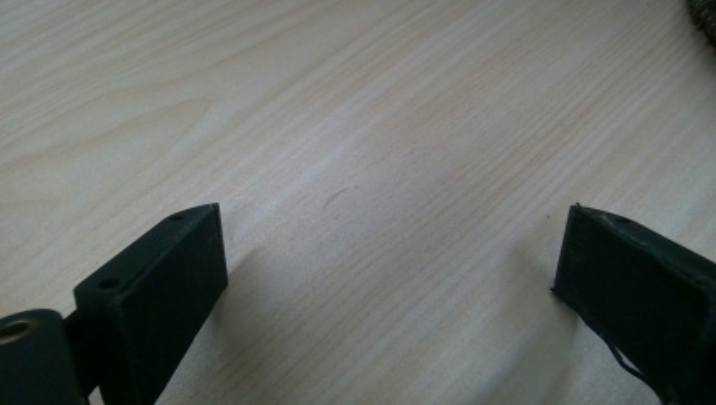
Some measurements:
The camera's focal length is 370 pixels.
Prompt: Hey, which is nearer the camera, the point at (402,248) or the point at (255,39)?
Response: the point at (402,248)

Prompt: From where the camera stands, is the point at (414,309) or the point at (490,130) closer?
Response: the point at (414,309)

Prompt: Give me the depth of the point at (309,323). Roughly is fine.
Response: 96 mm

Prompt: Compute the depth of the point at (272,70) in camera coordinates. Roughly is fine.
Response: 136 mm

